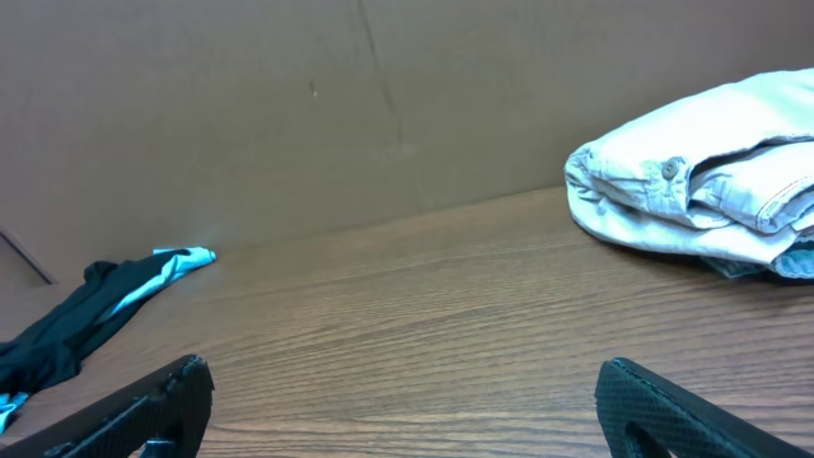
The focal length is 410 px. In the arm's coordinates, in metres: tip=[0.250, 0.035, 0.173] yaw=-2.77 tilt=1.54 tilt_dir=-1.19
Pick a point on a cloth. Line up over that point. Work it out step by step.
Cloth: pixel (691, 182)
Spot straight below the gripper: below the picture
Offset right in the picture ≈ 0.216 m
Offset up in the picture ≈ 0.257 m
Picture right, in the arm's axes = (cos(yaw), sin(yaw)) = (cos(-2.77), sin(-2.77)) = (-0.932, -0.363)
Picture up, in the arm's axes = (-sin(yaw), cos(yaw)) = (0.363, -0.932)
Move = offset right · picture right + offset up · picture up = 0.216 · (-0.932, -0.363) + 0.257 · (0.363, -0.932) = (-0.108, -0.318) m
Goal = tip + move = (0.250, 0.035) + (-0.108, -0.318) = (0.142, -0.283) m
Distance to move = √((-0.108)² + (-0.318)²) = 0.336 m
Lined up before the move (within 0.02 m)? 0.336 ≥ 0.02, so no
